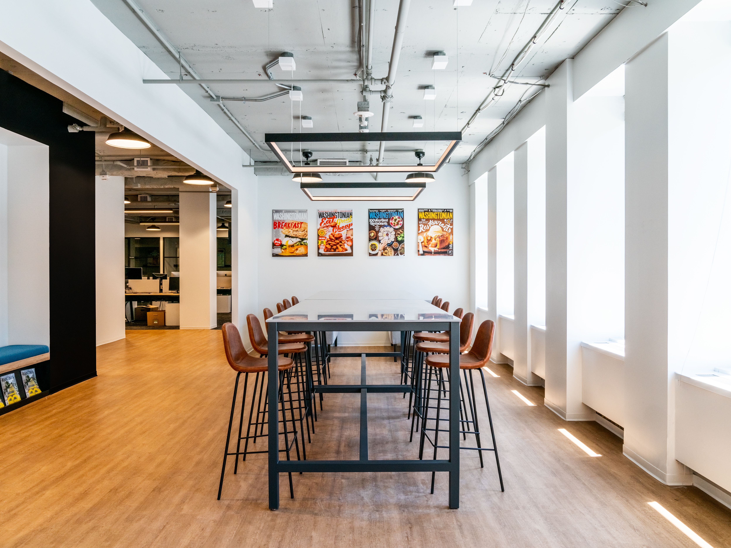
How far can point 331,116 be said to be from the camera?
6.20 metres

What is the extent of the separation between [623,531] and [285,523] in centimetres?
183

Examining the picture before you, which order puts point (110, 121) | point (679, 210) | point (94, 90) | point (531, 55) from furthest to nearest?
point (110, 121) > point (531, 55) > point (94, 90) > point (679, 210)

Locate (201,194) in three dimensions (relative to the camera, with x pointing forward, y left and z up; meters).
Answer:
(11.09, 3.98, 1.92)

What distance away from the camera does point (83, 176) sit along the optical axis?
5.98m

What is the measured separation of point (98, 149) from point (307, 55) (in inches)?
203

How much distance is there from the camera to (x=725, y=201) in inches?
115

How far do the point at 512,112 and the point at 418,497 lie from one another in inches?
201

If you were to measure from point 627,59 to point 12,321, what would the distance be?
6.85 m

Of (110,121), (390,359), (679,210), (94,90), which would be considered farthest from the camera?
(390,359)

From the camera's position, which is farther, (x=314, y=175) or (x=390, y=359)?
(x=390, y=359)

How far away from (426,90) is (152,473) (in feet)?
14.8

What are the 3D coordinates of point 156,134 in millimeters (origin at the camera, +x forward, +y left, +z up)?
(4656, 2140, 1422)

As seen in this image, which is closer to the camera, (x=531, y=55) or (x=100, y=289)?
(x=531, y=55)

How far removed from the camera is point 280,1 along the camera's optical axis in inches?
139

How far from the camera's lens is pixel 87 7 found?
3521mm

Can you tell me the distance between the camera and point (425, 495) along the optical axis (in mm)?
2876

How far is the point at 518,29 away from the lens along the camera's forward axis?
3.92 meters

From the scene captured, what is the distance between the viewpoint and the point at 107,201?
922cm

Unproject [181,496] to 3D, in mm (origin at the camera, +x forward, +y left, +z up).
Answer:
(2867, 1159, -1401)

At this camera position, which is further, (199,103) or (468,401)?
(199,103)

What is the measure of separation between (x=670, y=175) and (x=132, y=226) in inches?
684

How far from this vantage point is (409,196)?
8.58 meters
